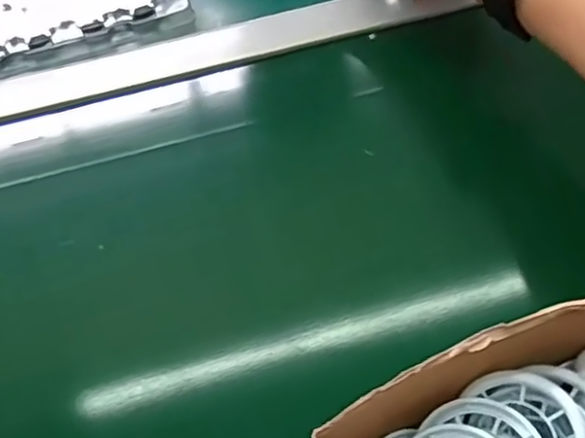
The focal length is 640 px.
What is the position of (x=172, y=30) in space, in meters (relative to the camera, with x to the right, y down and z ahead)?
(-0.101, -0.158, 0.523)

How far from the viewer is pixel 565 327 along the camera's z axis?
0.29m

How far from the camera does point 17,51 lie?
48.9 centimetres

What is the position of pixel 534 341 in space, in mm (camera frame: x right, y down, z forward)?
(108, 54, 293)

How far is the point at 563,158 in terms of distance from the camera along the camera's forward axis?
486 millimetres

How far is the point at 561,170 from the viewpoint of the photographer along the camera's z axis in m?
0.49

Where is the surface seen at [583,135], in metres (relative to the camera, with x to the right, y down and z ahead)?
(0.213, -0.062, 0.475)

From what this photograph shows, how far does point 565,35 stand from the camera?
1.138ft

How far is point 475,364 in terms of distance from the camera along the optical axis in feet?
0.97

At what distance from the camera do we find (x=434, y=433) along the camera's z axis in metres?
0.28

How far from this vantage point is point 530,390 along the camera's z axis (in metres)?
0.29

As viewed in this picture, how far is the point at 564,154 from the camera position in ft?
1.59
